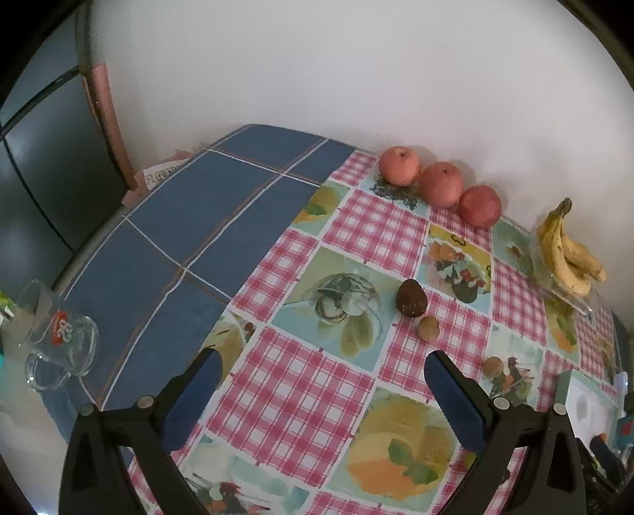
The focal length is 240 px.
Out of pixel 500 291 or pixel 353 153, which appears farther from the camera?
pixel 353 153

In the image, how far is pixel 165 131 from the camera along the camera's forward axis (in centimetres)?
62.2

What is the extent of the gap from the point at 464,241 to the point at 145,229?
48.7 centimetres

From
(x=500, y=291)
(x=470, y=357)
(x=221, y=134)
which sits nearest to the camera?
(x=470, y=357)

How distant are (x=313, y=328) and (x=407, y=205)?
24.3 cm

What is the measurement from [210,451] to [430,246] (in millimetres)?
352

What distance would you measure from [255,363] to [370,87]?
46.8 cm

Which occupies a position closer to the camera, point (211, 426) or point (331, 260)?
point (211, 426)

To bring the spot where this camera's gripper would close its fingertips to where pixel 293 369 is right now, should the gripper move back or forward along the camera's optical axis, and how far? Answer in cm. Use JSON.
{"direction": "forward", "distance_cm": 8.8}

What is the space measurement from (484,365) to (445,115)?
0.39 m

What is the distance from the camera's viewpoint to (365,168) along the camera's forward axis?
39.7 centimetres

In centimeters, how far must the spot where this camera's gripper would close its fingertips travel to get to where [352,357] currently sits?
11.1

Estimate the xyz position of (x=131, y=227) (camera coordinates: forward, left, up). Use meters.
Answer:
(0.295, 0.302, 0.081)

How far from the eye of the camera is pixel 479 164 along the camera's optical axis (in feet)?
1.11

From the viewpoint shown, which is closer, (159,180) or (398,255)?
(398,255)

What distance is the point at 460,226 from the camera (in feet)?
1.13

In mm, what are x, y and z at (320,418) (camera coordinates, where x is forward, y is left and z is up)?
(195, 0, -127)

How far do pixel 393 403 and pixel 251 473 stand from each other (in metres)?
0.15

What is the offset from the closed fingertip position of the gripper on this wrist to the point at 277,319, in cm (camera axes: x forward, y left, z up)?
(11.3, 4.5, -0.7)

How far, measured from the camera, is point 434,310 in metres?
0.26

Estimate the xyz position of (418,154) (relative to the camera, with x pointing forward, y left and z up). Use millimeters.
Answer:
(392, -185, 235)

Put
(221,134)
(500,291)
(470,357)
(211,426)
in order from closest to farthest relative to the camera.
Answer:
(211,426), (470,357), (500,291), (221,134)

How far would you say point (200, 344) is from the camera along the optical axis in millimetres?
221

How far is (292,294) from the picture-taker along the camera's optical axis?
0.26 metres

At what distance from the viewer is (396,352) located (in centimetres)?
23.3

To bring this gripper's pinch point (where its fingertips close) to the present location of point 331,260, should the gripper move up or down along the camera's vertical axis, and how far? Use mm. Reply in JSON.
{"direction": "up", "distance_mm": 56}

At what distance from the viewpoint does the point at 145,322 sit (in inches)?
8.84
